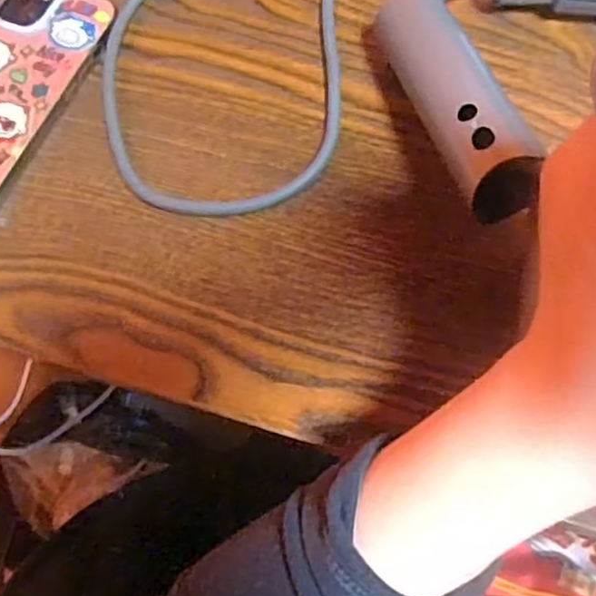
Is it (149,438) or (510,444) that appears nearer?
(510,444)

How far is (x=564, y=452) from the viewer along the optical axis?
7.23 inches

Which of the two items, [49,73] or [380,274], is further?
[49,73]

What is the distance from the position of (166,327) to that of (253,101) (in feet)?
0.413

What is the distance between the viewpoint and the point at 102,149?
1.185 feet

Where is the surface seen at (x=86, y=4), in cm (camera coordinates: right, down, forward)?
(-11.7, -16.2, 38.1)

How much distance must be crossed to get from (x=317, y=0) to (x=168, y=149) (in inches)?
4.69

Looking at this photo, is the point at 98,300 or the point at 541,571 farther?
the point at 541,571

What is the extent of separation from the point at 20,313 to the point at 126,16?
17.0 centimetres

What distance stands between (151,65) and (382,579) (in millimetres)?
278

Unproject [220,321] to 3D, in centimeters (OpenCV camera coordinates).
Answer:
(-3.5, 1.0, 32.8)

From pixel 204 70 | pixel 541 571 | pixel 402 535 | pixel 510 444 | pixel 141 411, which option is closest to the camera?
pixel 510 444

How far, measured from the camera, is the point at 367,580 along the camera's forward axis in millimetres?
233

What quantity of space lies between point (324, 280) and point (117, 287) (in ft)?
0.323

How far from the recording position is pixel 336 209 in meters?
0.333

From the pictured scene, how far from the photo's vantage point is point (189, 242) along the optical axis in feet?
1.126

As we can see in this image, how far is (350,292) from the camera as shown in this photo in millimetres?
324

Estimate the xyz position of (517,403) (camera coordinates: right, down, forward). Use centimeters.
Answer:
(6.1, 2.9, 19.4)

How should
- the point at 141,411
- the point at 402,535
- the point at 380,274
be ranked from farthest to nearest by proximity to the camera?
the point at 141,411 > the point at 380,274 > the point at 402,535

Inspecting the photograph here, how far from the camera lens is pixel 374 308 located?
320mm

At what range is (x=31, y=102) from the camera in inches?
14.42

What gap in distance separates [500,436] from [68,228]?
24.2 cm

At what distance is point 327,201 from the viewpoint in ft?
1.101
